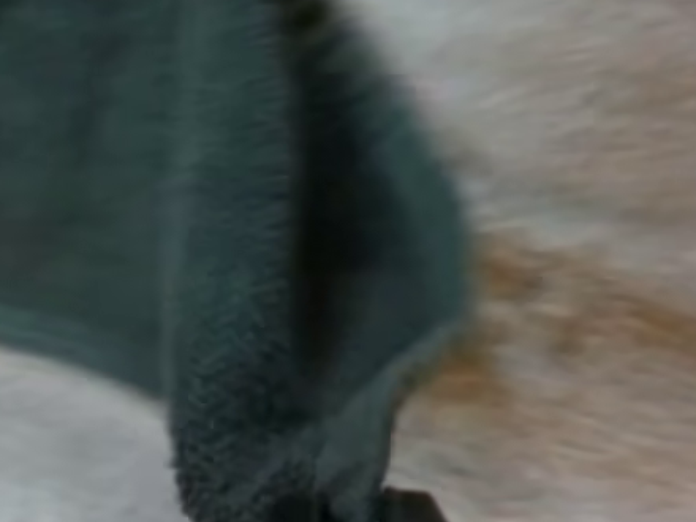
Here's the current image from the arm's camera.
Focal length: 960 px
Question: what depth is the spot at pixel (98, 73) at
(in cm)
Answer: 17.0cm.

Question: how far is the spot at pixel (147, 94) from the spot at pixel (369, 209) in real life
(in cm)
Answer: 4.4cm.

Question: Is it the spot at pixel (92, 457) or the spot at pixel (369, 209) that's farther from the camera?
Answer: The spot at pixel (92, 457).

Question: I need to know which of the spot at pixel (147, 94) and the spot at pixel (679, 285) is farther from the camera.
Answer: The spot at pixel (679, 285).

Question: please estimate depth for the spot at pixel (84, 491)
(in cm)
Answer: 25.8cm.

